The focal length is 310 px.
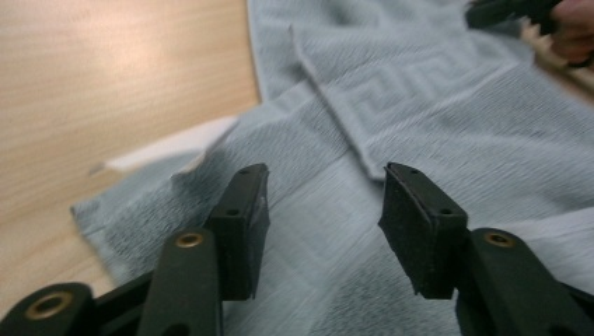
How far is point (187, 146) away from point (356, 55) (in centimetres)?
15.2

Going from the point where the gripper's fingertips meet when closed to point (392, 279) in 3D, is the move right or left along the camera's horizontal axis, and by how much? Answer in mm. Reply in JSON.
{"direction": "right", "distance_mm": 33}

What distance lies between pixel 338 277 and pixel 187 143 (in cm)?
10.1

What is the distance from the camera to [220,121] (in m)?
0.18

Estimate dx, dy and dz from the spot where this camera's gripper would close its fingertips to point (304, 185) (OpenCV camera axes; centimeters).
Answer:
(-0.5, 0.2, 5.6)

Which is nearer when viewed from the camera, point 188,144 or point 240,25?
point 188,144

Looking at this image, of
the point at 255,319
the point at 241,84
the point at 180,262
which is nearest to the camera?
the point at 180,262

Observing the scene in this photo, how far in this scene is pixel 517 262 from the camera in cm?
6.0

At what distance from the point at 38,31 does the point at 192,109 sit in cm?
10.1

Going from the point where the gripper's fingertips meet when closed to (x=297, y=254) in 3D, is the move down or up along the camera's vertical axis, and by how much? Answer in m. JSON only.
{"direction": "down", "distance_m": 0.031}

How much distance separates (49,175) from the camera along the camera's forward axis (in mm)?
130

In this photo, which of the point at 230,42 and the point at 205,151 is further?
the point at 230,42

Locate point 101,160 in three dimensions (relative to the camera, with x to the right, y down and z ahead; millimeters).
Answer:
(-92, -4, 141)

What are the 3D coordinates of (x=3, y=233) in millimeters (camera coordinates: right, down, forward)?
(-110, 24, 114)

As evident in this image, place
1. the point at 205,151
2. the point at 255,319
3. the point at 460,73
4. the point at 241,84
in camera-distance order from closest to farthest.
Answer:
the point at 255,319, the point at 205,151, the point at 241,84, the point at 460,73

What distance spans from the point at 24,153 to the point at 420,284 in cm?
16.5

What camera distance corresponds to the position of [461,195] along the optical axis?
192mm

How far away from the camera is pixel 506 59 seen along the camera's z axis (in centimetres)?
30.5

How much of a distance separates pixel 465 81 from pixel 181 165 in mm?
244

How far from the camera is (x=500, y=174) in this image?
0.21 metres

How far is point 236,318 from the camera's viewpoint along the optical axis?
0.10 m

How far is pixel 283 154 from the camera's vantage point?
0.574ft

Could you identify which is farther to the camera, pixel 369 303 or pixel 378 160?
pixel 378 160

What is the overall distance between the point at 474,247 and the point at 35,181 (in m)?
0.16

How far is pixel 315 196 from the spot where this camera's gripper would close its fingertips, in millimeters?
55

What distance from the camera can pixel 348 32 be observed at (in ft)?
0.82

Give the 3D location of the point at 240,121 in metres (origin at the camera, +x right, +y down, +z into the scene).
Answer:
(-0.033, -0.028, 0.179)
